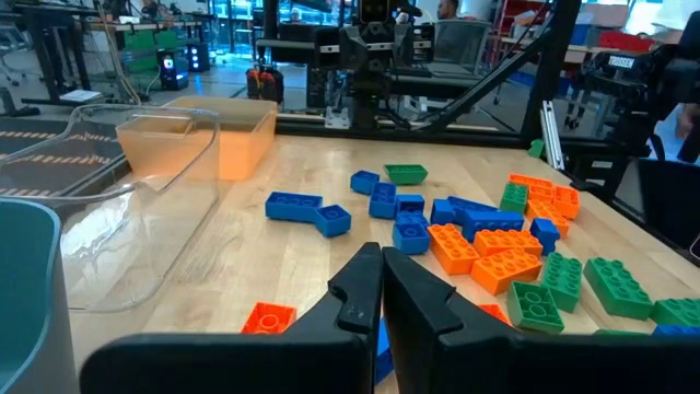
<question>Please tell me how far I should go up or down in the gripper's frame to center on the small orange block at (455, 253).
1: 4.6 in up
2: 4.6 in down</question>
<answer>2: 4.6 in down</answer>
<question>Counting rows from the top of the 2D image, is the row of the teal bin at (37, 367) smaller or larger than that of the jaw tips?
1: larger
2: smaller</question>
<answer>1: larger</answer>
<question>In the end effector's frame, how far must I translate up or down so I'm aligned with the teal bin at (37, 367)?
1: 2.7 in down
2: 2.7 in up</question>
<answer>1: 2.7 in down</answer>
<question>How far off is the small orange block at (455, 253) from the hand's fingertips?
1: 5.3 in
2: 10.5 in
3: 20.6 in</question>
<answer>2: 10.5 in</answer>
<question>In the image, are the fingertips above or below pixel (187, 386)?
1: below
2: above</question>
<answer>2: above</answer>
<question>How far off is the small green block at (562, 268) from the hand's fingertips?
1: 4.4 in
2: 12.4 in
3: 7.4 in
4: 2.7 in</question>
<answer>2: 12.4 in</answer>
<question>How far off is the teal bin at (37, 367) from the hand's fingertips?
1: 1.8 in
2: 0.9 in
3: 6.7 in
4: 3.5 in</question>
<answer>3: 6.7 in</answer>
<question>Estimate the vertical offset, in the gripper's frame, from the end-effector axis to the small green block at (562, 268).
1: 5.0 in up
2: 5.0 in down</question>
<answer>2: 5.0 in down</answer>
